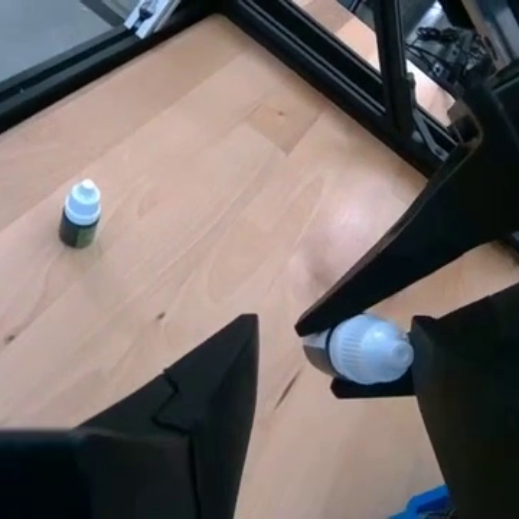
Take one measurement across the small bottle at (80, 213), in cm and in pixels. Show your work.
Physical size ≈ 1.7 cm
Edge pixels: (64, 210), (99, 217)
Size in pixels = √((99 − 64)² + (217 − 210)²) = 36 px
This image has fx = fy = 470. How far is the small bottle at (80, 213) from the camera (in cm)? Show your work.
Depth = focal length × physical size / size in pixels = 470 × 1.7 / 36 = 22.2 cm
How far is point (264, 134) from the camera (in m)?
0.351
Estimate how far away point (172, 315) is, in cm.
25.4
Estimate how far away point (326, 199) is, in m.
0.346
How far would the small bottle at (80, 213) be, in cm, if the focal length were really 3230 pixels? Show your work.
Depth = focal length × physical size / size in pixels = 3230 × 1.7 / 36 = 152.5 cm
